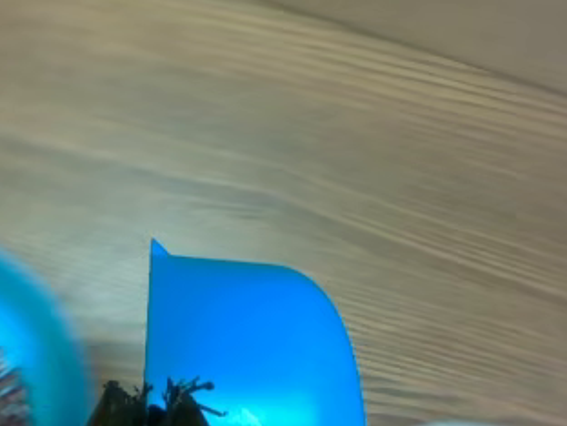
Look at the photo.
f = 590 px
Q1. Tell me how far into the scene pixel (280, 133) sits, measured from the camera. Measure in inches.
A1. Depth: 16.6 inches.

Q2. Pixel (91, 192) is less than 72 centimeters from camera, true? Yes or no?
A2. yes

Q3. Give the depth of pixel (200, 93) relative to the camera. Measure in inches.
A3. About 16.2 inches from the camera.

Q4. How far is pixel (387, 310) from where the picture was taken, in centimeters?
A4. Somewhere near 40.8 centimeters.

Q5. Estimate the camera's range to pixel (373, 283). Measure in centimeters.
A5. Somewhere near 41.0 centimeters.

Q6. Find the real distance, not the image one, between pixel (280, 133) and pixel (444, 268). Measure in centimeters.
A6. Around 14.4 centimeters.

